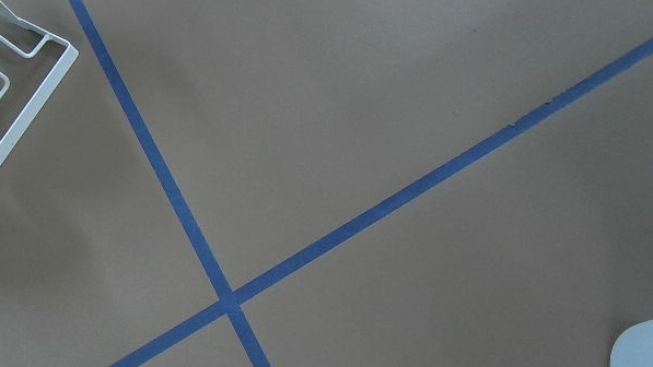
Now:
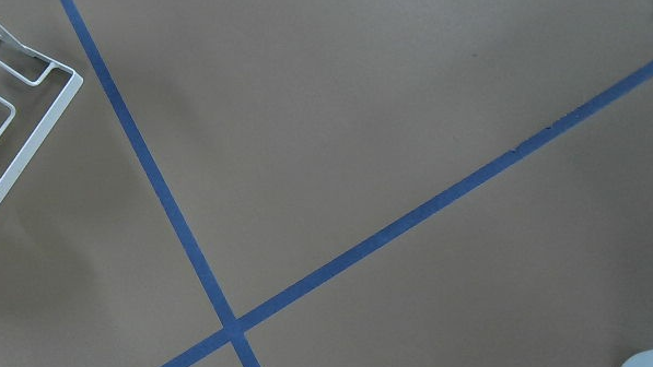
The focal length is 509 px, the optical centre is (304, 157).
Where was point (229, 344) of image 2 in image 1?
[225, 316]
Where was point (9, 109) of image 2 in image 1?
[3, 81]
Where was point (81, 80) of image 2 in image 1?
[76, 52]
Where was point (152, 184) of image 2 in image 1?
[148, 157]
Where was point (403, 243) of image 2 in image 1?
[401, 216]
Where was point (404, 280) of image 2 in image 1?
[401, 253]
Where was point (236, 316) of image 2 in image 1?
[232, 288]
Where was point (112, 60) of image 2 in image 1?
[107, 33]
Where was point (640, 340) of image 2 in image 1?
[637, 313]
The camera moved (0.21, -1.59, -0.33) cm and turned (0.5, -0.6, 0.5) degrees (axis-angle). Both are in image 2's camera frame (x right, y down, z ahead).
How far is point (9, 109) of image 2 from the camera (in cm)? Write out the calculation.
Same point in image 1: (3, 81)
Lens distortion: small
Without the rotation = (3, 81) rotated by (-0.5, 0.6, -0.5) degrees = (10, 89)
Disparity in y = 89 − 109 = -20 px
Pixels from centre = 89 − 157 = -68 px
Depth = (focal length × move down − pixels from centre × move ahead) ÷ disparity = (509 × (-1.59) − (-68) × (-0.33)) ÷ (-20) = (-809.31 − 22.44) ÷ (-20) = -831.75 ÷ (-20) = 41.6 cm
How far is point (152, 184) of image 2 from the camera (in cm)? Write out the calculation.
Same point in image 1: (148, 157)
Lens distortion: small
Without the rotation = (148, 157) rotated by (-0.5, 0.6, -0.5) degrees = (154, 163)
Disparity in y = 163 − 184 = -21 px
Pixels from centre = 163 − 157 = 6 px
Depth = (focal length × move down − pixels from centre × move ahead) ÷ disparity = (509 × (-1.59) − 6 × (-0.33)) ÷ (-21) = (-809.31 − (-1.98)) ÷ (-21) = -807.33 ÷ (-21) = 38.4 cm
